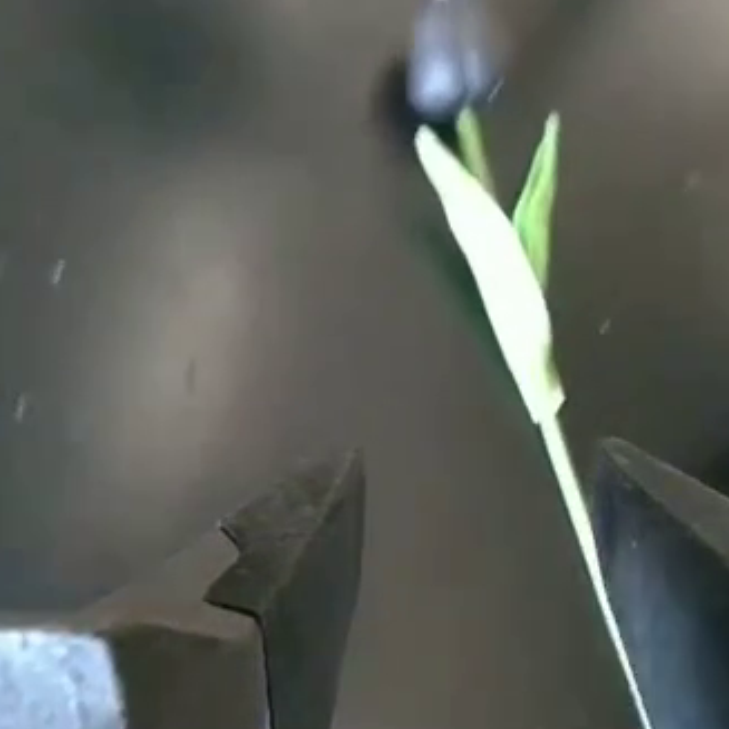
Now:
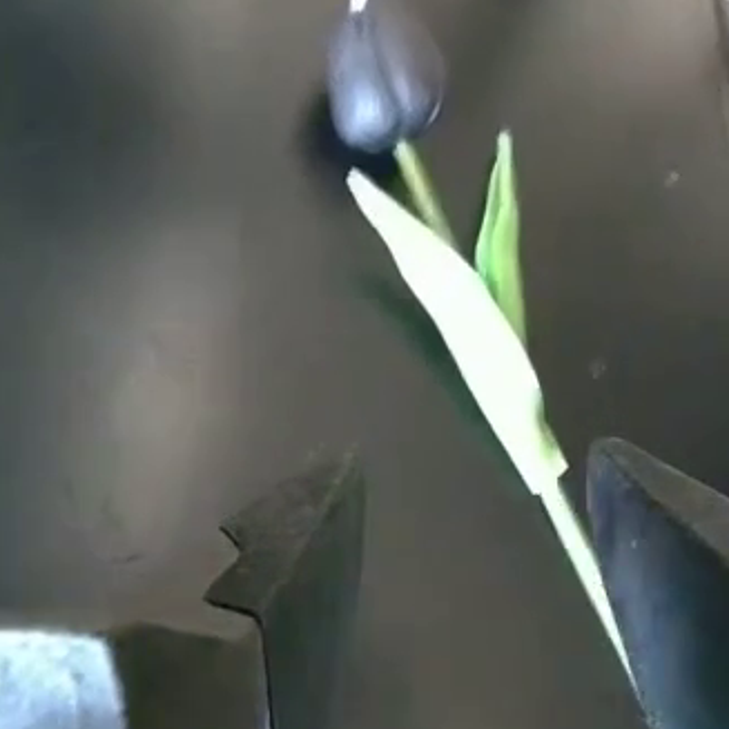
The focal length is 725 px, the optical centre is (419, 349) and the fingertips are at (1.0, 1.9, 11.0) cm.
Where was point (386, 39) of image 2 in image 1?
[464, 17]
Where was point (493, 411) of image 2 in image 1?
[511, 349]
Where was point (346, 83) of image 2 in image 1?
[424, 54]
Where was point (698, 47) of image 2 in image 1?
out of view
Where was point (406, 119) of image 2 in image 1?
[472, 90]
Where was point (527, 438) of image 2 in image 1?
[535, 373]
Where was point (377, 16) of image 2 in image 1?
out of view
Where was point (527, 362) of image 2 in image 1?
[545, 312]
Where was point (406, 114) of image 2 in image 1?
[473, 86]
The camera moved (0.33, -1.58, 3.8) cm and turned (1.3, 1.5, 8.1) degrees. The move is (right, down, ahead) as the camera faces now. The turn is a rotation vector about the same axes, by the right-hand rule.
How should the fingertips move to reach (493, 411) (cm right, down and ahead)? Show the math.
Match in image 1: (511, 349)
Lens distortion: small
With the camera's turn undone = (511, 349) rotated by (-1.3, -1.5, -8.1) degrees = (492, 354)
Shift in y = 354 − 411 = -57 px
Pixels from centre = 354 − 349 = 5 px
Depth = (focal length × move down − pixels from centre × move ahead) / shift = (725 × (-1.58) − 5 × 3.8) / (-57) = (-1145.5 − 19) / (-57) = -1164.5 / (-57) = 20.4 cm
Right of the camera = (x − centre x) × depth / focal length = (493 − 419) × 20.4 / 725 = 2.1 cm
Down from the camera = (y − centre y) × depth / focal length = (411 − 349) × 20.4 / 725 = 1.7 cm
Offset = (right, down, depth) − fingertips = (2.1, 1.7, 20.4) − (1.0, 1.9, 11.0) = (1.1, -0.2, 9.4) cm
Would the fingertips close on that exact spot? no
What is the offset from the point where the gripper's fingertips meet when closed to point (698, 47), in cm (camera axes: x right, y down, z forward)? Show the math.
Match in image 1: out of view, so can't triangulate
Estimated depth ≈ 30.0 cm
Right of the camera ≈ 11.7 cm
Down from the camera ≈ -12.6 cm
Offset = (right, down, depth) − fingertips = (11.7, -12.6, 30.0) − (1.0, 1.9, 11.0) = (10.7, -14.5, 19.0) cm
Would the fingertips close on that exact spot? no
